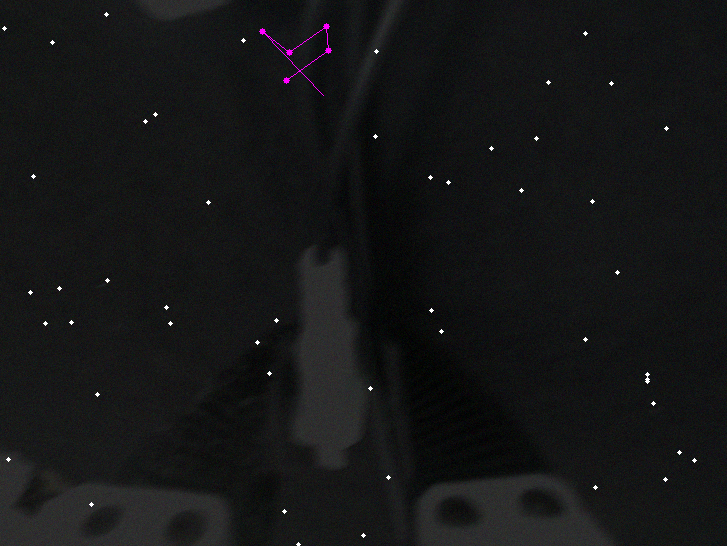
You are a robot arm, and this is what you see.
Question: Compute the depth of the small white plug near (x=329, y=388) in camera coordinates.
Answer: It's 0.11 m away.

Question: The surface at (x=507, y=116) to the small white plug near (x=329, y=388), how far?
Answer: approx 0.07 m

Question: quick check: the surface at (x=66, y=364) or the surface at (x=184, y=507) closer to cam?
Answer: Looks like the surface at (x=184, y=507).

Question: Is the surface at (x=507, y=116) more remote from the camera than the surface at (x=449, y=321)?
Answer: no

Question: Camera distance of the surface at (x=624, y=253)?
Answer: It's 0.10 m away.

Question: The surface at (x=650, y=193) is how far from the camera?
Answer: The camera is 0.10 m from the surface at (x=650, y=193).

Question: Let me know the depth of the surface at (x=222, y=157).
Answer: Close to 0.11 m.

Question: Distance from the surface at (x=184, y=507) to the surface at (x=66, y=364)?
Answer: Roughly 0.11 m in a straight line.

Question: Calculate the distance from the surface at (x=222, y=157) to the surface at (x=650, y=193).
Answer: Best guess: 0.08 m.

